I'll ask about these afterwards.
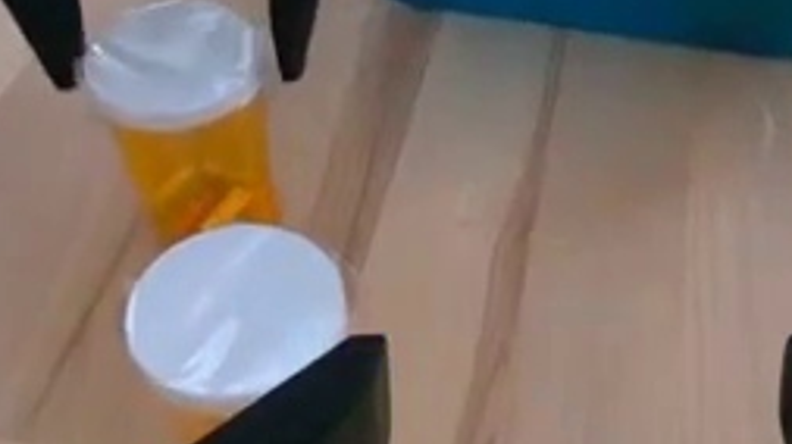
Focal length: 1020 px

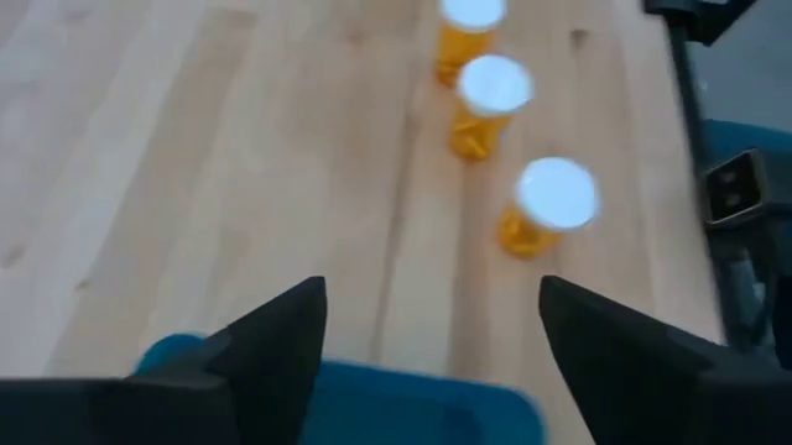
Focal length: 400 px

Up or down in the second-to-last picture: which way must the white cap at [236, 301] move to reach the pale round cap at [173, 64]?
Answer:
Up
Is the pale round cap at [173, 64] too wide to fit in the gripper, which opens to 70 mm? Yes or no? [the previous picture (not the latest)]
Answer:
No
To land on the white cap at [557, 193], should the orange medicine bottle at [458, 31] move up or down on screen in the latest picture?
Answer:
Down
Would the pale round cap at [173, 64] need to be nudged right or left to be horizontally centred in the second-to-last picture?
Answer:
Right
